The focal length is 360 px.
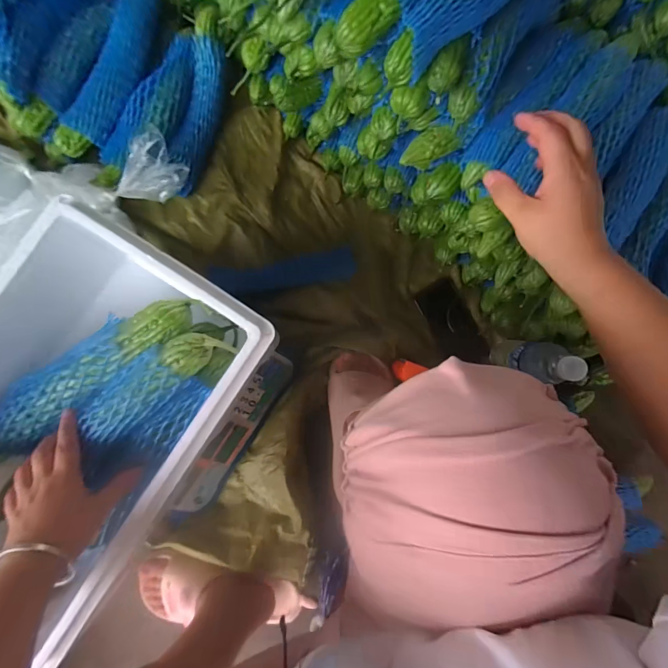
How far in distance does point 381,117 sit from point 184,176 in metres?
0.29

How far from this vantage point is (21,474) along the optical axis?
1.220ft

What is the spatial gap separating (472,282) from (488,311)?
0.06 metres

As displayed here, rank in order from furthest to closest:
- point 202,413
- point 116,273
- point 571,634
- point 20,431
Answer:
point 116,273
point 20,431
point 202,413
point 571,634

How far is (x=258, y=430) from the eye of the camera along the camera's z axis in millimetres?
603

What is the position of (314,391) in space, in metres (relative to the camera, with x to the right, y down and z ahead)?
(-0.033, 0.098, 0.624)

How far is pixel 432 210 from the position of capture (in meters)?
0.61

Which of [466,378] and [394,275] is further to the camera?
[394,275]

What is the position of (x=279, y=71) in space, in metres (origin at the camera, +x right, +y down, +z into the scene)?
(-0.089, -0.434, 0.602)

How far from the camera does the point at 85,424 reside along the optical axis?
0.39m

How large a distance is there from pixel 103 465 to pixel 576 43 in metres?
0.78

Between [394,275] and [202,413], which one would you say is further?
[394,275]

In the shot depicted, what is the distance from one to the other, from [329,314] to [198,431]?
32.3 cm

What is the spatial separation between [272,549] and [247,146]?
67.7 cm

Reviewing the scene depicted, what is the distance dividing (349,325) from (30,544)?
47.6 centimetres

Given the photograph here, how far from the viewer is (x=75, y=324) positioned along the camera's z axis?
1.541 ft

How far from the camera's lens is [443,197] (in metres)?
0.53

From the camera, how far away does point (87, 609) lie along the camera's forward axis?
13.65 inches

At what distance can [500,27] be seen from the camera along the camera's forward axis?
0.43m

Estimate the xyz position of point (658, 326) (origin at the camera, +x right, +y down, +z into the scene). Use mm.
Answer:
(233, -5, 261)

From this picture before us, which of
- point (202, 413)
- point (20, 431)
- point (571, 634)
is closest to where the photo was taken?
point (571, 634)

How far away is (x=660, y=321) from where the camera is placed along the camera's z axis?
10.26 inches

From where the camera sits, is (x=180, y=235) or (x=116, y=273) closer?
(x=116, y=273)
